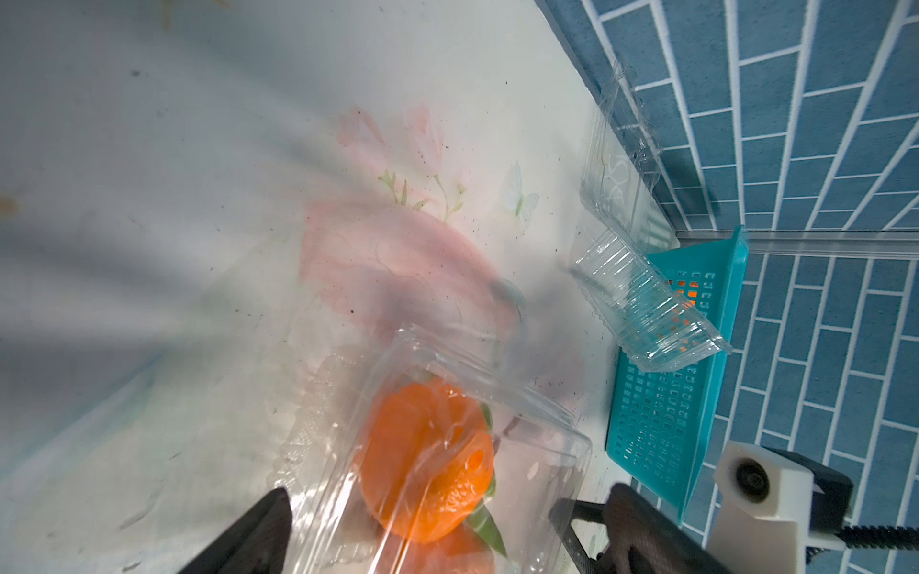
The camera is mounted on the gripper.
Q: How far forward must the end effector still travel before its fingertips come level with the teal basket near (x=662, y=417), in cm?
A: Roughly 24.6 cm
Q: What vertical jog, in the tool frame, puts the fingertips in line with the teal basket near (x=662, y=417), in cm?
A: Down by 21.7 cm
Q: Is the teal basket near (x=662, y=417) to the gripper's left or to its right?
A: Right
